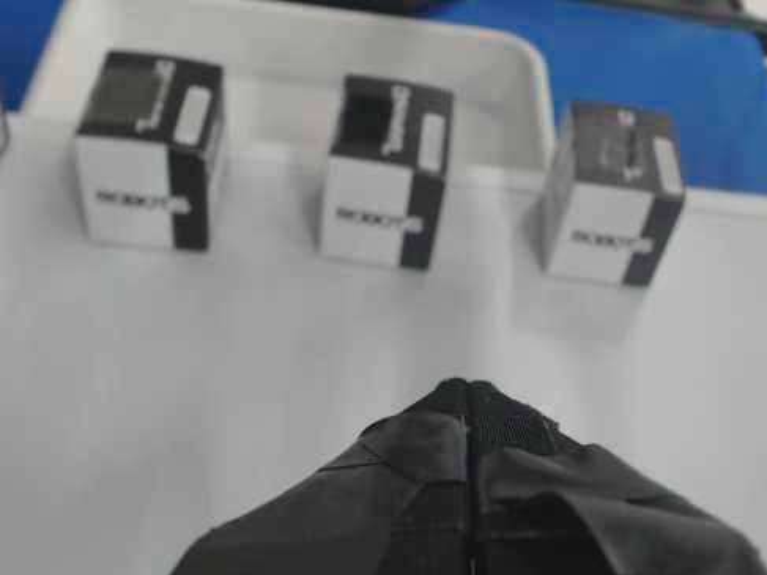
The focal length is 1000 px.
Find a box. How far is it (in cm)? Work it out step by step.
Location: (148, 145)
Endpoints: (141, 245), (158, 55)
Apparent size = sqrt((158 - 141)^2 + (245 - 55)^2) = 191 px
Actual size ≈ 7.8 cm
Distance from the camera = focal length * actual size / apparent size = 1000 * 7.8 / 191 = 40.8 cm
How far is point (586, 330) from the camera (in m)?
0.436
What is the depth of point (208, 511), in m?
0.350
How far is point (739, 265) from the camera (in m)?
0.480
